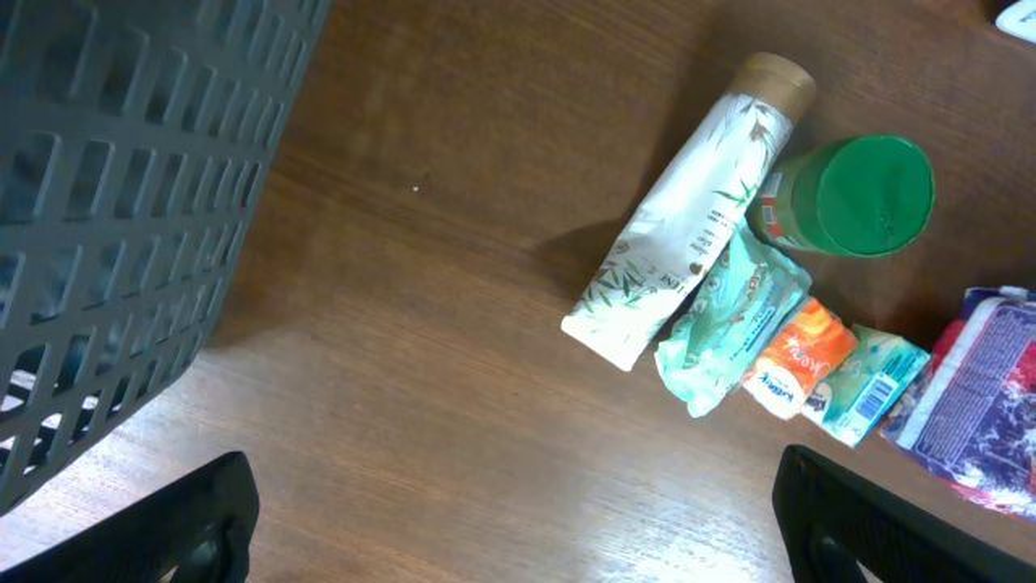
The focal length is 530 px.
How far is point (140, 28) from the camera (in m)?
0.16
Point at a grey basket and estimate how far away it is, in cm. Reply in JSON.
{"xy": [149, 86], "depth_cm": 17.3}
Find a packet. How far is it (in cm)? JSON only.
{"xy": [756, 284], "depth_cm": 33.0}
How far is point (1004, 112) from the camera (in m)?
0.36
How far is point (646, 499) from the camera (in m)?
0.40
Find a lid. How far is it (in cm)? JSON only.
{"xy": [876, 193], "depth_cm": 28.0}
